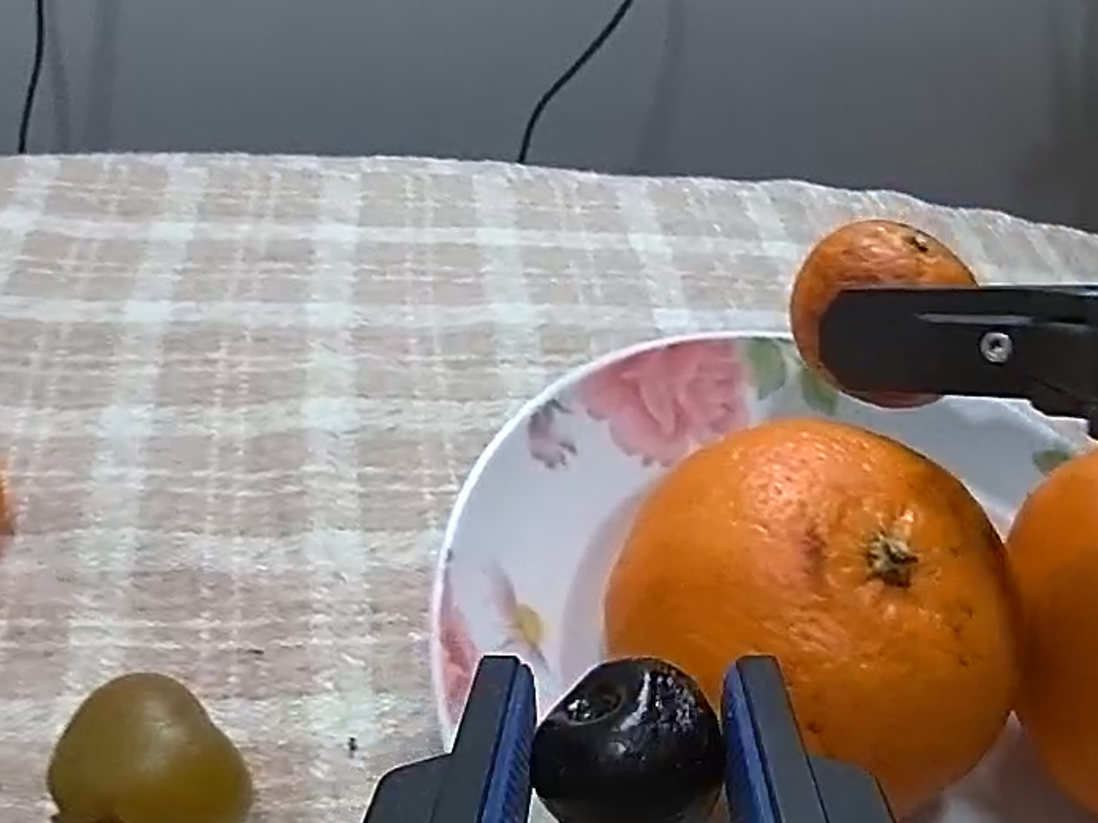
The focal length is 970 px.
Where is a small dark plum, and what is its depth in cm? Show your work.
Pixel: (629, 754)
Endpoints: (564, 696), (702, 819)
Apparent span = sqrt((702 - 564)**2 + (819 - 696)**2) = 185 px
True span ~ 2.3 cm
Distance = focal length * true span / apparent span = 970 * 2.3 / 185 = 12.1 cm
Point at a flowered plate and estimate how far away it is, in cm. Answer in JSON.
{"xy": [523, 493], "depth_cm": 18.1}
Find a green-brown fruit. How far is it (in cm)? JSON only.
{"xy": [147, 777], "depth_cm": 12.6}
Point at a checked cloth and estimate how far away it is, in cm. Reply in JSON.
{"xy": [176, 335], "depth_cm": 22.6}
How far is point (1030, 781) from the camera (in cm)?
18.6
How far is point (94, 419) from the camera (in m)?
0.20
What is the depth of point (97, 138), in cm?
41.0
